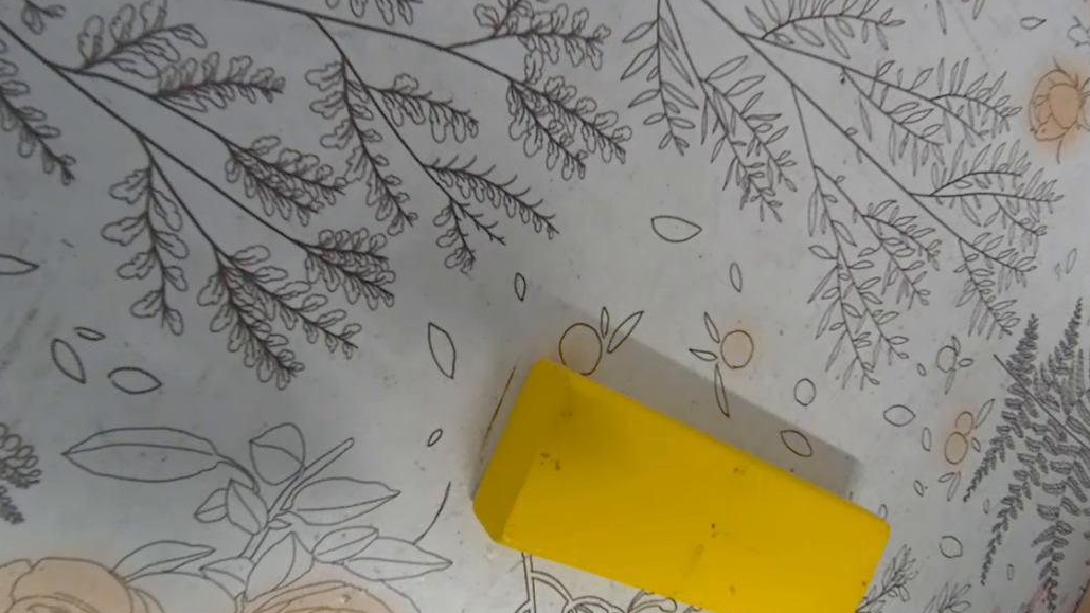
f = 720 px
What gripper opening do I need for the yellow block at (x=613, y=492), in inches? 1.1
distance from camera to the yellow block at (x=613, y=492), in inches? 5.0
